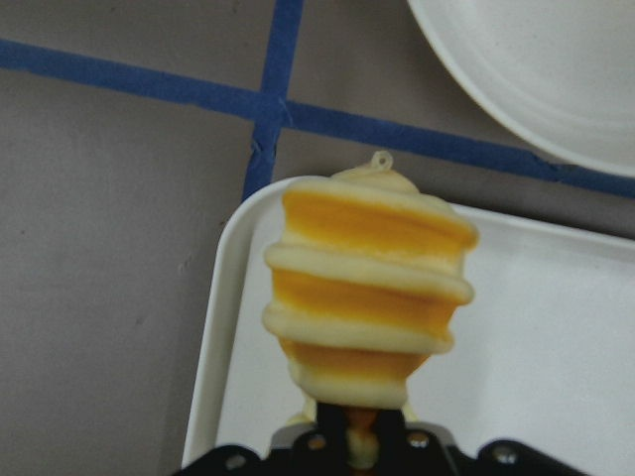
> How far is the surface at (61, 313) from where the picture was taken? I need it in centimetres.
Roughly 18.6 centimetres
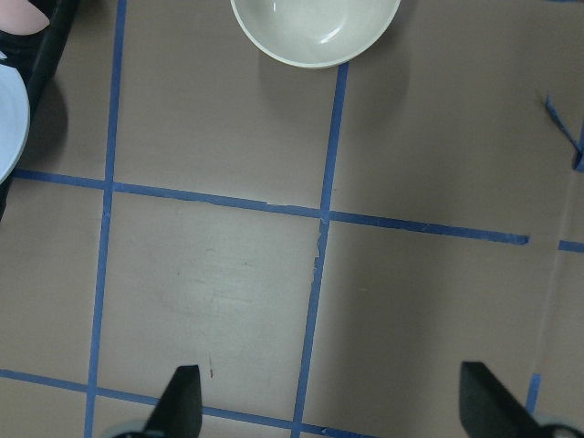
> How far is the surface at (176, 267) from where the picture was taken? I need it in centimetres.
Roughly 46.9 centimetres
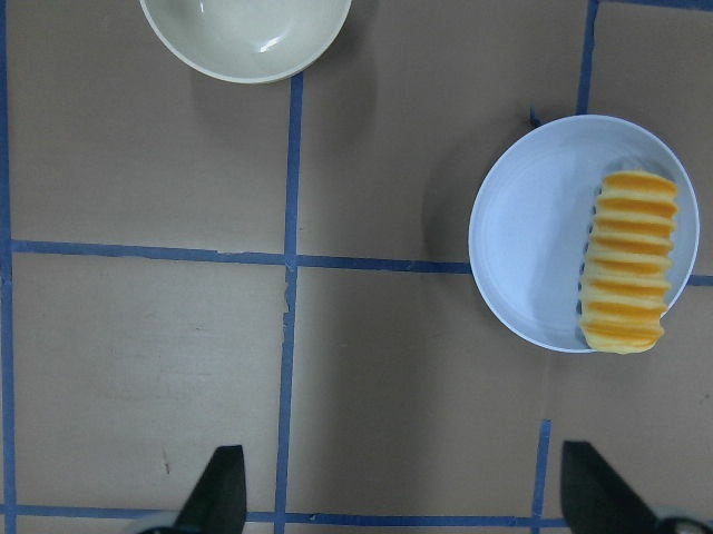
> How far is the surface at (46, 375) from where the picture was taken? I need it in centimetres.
Roughly 44.9 centimetres
